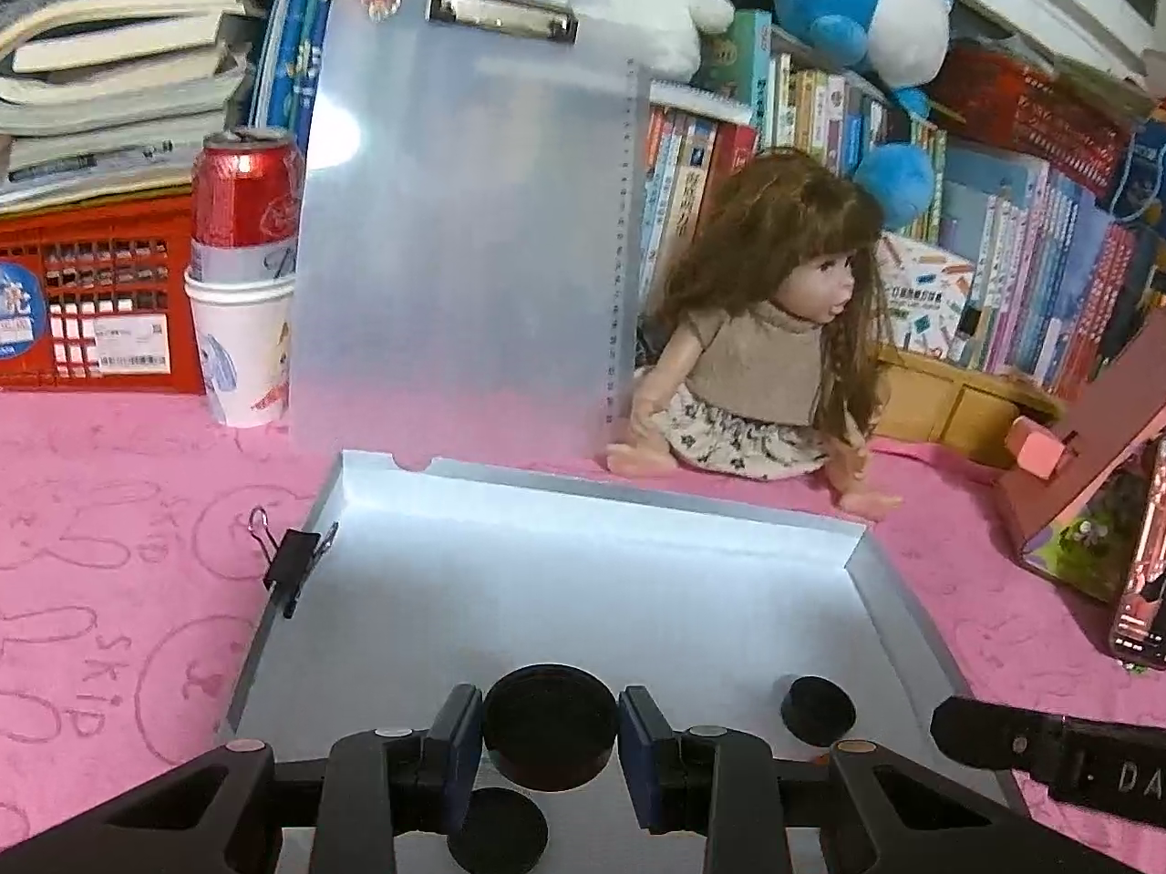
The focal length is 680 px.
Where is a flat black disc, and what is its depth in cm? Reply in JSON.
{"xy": [499, 832], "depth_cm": 21.1}
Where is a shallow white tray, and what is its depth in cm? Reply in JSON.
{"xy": [575, 545], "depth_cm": 35.3}
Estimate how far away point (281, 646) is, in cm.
24.9
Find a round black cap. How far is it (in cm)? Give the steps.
Position in the image: (551, 727)
Endpoints: (550, 663), (550, 791)
Apparent span = 791 − 663 = 128 px
Physical span ≈ 3.1 cm
Distance = focal length × physical span ÷ apparent span = 680 × 3.1 ÷ 128 = 16.5 cm
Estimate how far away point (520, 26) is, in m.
0.35
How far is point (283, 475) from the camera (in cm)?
36.7
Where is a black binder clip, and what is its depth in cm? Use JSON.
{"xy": [292, 559], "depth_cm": 26.1}
